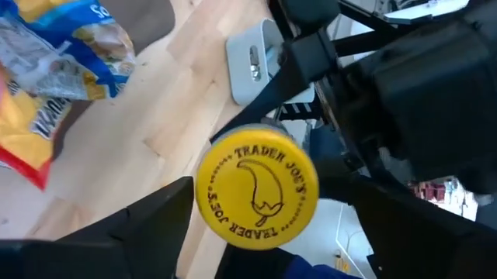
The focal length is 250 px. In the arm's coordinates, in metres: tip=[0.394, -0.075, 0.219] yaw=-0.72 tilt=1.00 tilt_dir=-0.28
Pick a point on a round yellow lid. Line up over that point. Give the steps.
Round yellow lid: at (256, 197)
Spot straight below the gripper: (273, 185)
Offset right in the picture ≈ -0.014 m
Offset up in the picture ≈ -0.003 m
Picture right, in the arm's axes = (cos(yaw), sin(yaw)) = (cos(-0.72), sin(-0.72)) = (0.752, -0.659)
Picture up, in the arm's axes = (-sin(yaw), cos(yaw)) = (0.659, 0.752)
Move = offset right × picture right + offset up × picture up = -0.014 × (0.752, -0.659) + (-0.003) × (0.659, 0.752) = (-0.013, 0.007) m
Target = tip + move = (0.394, -0.075) + (-0.013, 0.007) = (0.381, -0.068) m
Length of the move = √((-0.013)² + 0.007²) = 0.015 m
Already lined up (within 0.02 m)? 0.015 < 0.02, so yes
